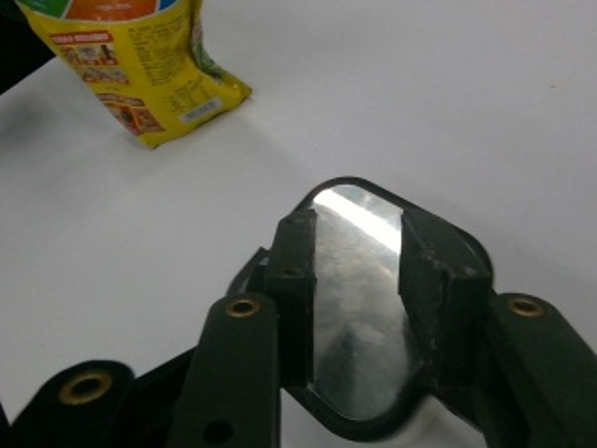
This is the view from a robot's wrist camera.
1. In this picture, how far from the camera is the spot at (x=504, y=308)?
~68 millimetres.
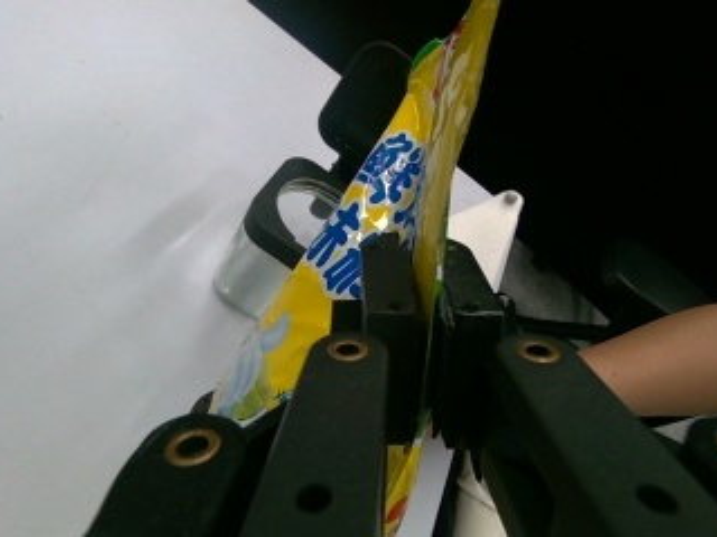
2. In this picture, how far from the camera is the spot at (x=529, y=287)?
~1610 millimetres.
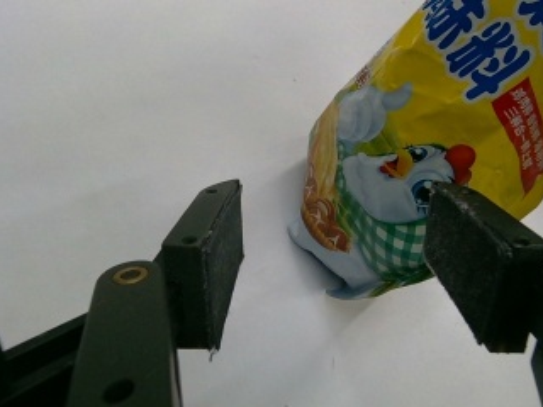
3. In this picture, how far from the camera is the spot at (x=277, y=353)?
~165 millimetres.
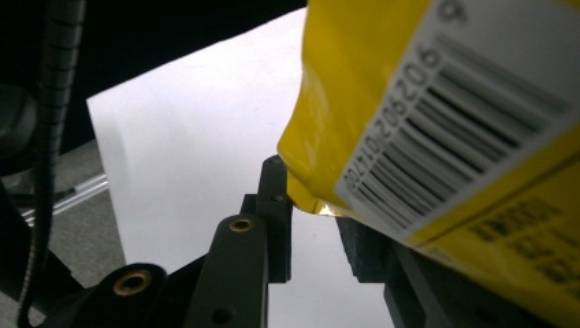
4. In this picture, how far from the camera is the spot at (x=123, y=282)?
~60 millimetres.
